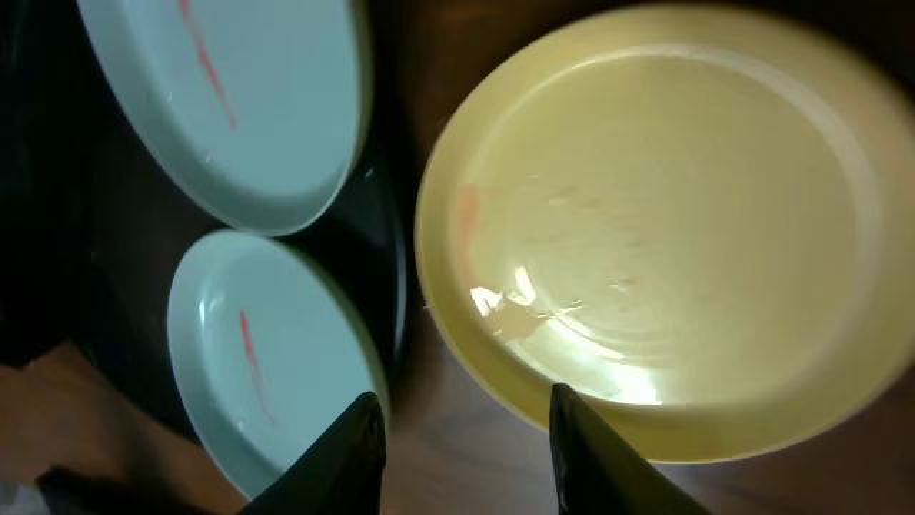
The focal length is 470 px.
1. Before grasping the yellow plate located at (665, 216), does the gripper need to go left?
nope
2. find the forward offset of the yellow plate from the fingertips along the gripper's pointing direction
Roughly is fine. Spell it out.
ten centimetres
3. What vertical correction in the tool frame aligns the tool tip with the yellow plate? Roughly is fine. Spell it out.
up: one centimetre
